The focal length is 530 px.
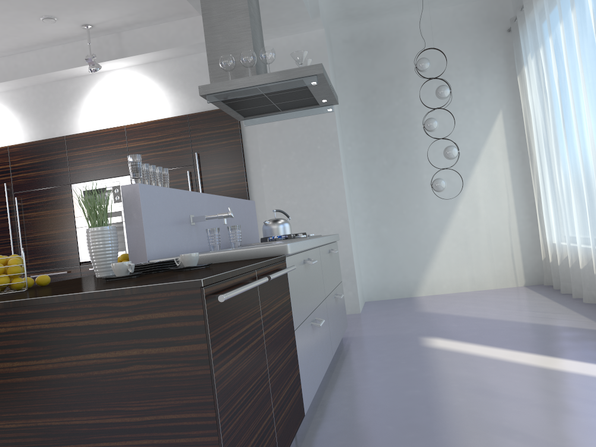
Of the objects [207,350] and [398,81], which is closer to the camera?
[207,350]

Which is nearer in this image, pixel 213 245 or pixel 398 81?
pixel 213 245

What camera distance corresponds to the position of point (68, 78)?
255 inches

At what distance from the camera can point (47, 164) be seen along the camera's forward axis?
648cm

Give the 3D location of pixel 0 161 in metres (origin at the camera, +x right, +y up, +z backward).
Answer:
(-3.73, 0.77, -6.60)

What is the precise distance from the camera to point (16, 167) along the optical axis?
21.5ft

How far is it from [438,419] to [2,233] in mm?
6049

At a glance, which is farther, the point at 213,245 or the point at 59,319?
the point at 213,245

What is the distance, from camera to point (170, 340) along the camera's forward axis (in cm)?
146

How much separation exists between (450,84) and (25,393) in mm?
6029

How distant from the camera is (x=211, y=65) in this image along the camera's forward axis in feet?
13.4

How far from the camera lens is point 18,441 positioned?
1.55 meters

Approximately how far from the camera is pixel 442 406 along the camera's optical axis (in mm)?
2648

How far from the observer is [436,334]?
14.1ft

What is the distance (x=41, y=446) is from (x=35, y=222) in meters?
5.61

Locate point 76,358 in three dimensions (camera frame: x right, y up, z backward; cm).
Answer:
(-64, -39, -151)

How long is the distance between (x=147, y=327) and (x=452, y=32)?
6.11 meters

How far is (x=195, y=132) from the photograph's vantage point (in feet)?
20.1

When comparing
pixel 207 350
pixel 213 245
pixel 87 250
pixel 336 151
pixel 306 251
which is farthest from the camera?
pixel 87 250

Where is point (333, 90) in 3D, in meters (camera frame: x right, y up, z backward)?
(0.29, 1.08, -4.27)

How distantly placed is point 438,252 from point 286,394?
15.4ft

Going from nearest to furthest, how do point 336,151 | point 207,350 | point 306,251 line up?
1. point 207,350
2. point 306,251
3. point 336,151

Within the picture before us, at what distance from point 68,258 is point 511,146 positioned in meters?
5.54
